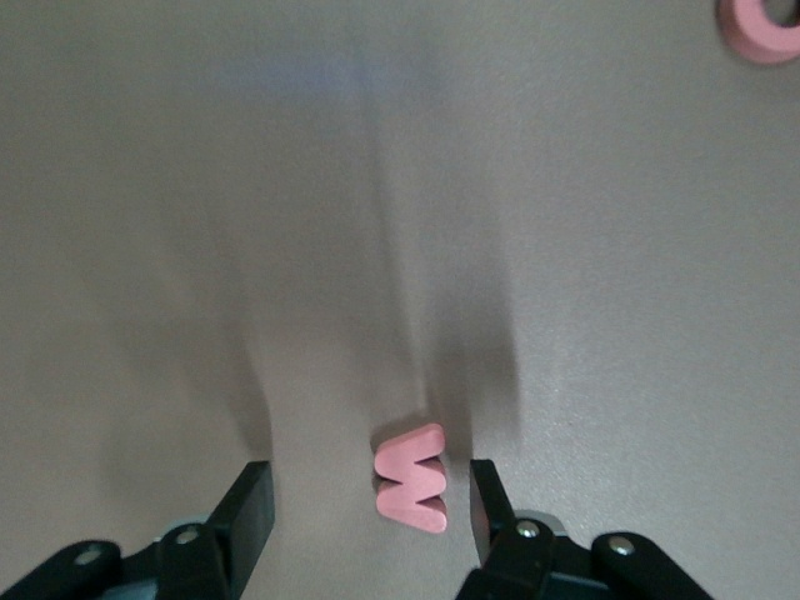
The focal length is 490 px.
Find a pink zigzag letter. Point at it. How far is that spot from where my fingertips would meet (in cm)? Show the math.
Where the fingertips would meet: pixel (370, 478), depth ≈ 16.4 cm
Pink zigzag letter: pixel (409, 500), depth ≈ 16.4 cm
Forward = object depth - fingertip depth = 16.4 - 16.4 = 0.0 cm
Right of the fingertips ≈ 1.3 cm
Down from the fingertips ≈ 0.8 cm
Straight-line distance = √(forward² + right² + down²) = √(0.0² + 1.3² + 0.8²) = 1.5 cm
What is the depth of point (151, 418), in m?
0.173
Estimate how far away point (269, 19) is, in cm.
16.0
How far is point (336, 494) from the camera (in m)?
0.173
